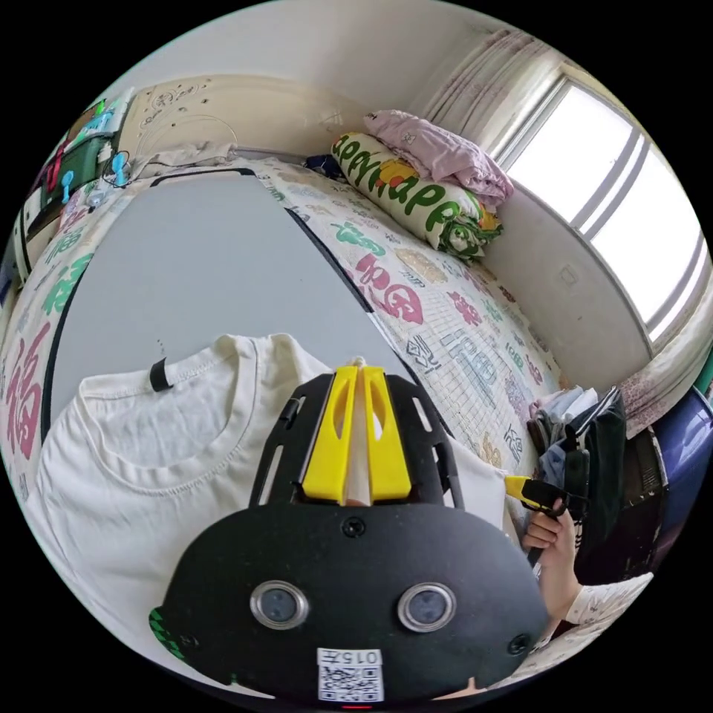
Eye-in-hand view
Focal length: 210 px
Camera distance of pixel [440, 288]? Answer: 596 mm
Roughly how much farther back than pixel [451, 333] is pixel [517, 320]? Answer: 409 mm
What is the depth value of pixel [267, 284]? Answer: 294 mm
I want to know how far pixel [365, 223] is from the camera. Answer: 665 mm
Tell me how far into the scene pixel [442, 365] sits, measured from the camera. Answer: 378 mm
Can you tell how far pixel [536, 386] is from the camera? Answer: 581 mm
